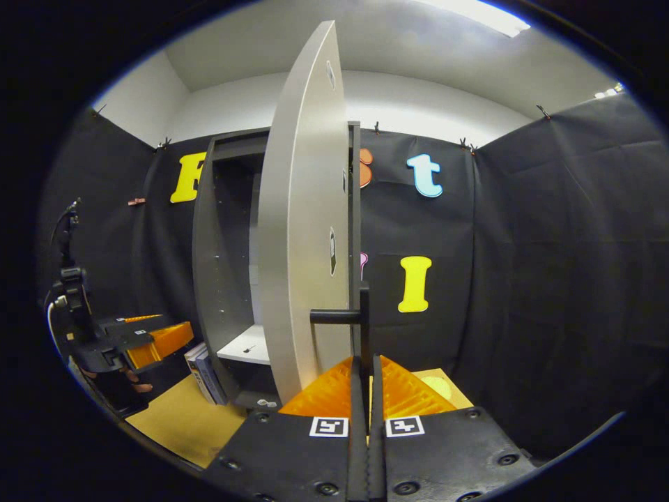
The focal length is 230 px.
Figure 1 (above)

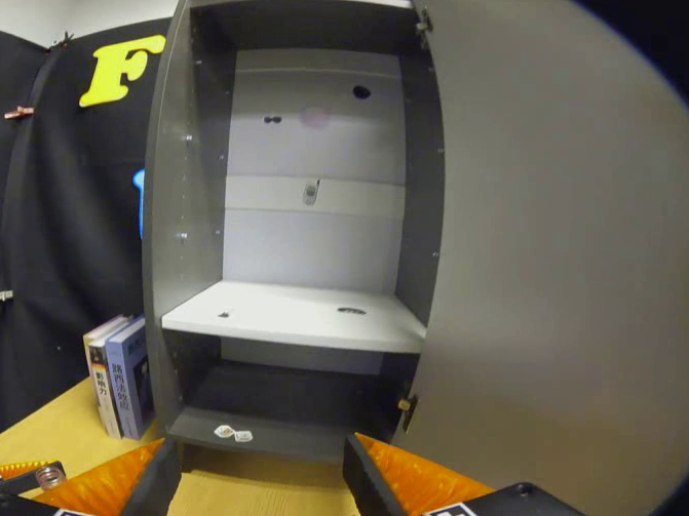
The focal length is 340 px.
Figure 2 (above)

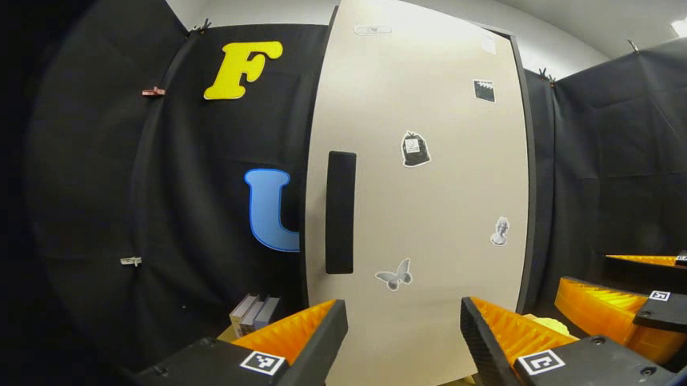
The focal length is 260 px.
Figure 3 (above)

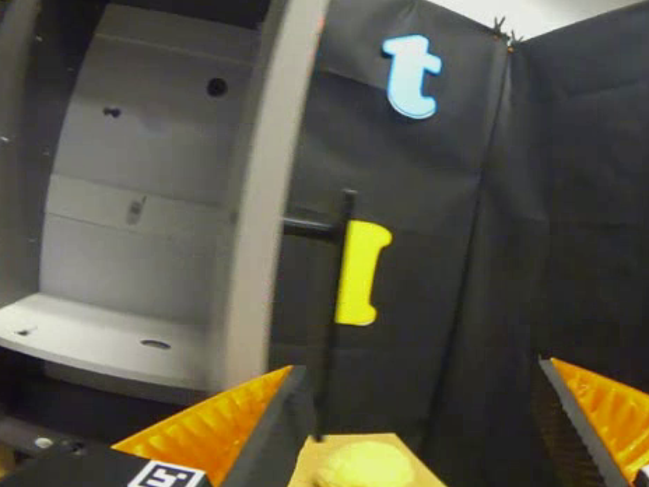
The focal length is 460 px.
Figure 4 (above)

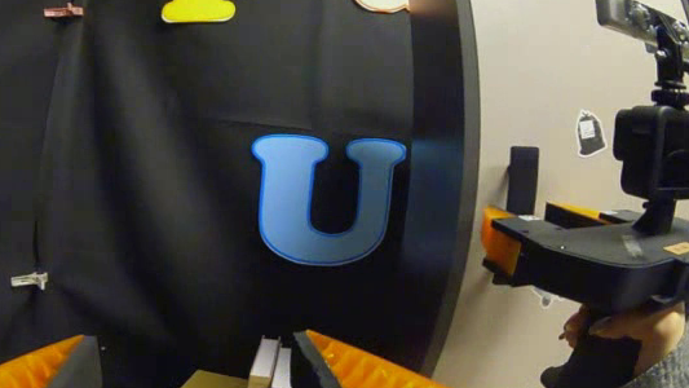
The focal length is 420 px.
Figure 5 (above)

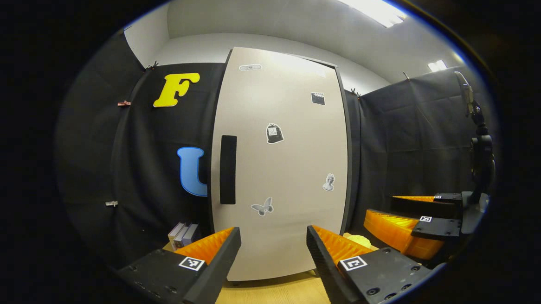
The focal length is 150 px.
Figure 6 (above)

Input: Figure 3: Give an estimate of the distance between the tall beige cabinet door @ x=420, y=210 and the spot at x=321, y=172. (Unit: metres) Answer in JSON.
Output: {"answer_m": 0.164}
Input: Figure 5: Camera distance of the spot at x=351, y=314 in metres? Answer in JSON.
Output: {"answer_m": 0.890}
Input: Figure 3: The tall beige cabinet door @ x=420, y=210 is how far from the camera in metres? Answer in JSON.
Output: {"answer_m": 0.381}
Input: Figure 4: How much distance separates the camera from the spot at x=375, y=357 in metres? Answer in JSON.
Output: {"answer_m": 1.199}
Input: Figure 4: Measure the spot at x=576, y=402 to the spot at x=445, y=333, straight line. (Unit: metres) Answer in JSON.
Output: {"answer_m": 1.191}
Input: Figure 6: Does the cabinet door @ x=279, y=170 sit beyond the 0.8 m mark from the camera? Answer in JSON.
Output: {"answer": false}
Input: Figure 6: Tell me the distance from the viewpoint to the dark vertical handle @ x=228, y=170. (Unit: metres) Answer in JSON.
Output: {"answer_m": 0.343}
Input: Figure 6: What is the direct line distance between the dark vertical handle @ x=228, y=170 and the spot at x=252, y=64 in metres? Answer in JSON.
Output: {"answer_m": 0.365}
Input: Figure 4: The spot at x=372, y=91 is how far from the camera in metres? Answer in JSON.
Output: {"answer_m": 1.109}
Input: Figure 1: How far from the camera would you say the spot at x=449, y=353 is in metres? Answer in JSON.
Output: {"answer_m": 1.015}
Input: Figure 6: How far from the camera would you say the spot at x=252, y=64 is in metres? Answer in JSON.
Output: {"answer_m": 0.387}
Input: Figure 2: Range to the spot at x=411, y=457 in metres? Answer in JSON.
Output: {"answer_m": 0.112}
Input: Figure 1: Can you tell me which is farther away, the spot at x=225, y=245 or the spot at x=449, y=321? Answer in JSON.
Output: {"answer": "spot at x=449, y=321"}
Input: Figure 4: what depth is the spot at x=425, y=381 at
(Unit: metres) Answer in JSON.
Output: {"answer_m": 1.244}
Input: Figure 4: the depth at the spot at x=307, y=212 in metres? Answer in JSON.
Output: {"answer_m": 1.102}
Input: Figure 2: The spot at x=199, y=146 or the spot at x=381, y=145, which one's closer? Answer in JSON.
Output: {"answer": "spot at x=199, y=146"}
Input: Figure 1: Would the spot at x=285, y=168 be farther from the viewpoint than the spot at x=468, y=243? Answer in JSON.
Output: {"answer": false}
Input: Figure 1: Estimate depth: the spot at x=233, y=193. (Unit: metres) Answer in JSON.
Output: {"answer_m": 0.629}
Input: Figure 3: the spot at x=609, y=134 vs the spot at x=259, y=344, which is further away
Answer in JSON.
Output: {"answer": "spot at x=609, y=134"}
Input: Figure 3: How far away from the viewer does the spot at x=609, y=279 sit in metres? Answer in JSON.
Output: {"answer_m": 0.554}
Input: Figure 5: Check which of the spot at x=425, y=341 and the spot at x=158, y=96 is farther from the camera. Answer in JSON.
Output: {"answer": "spot at x=158, y=96"}
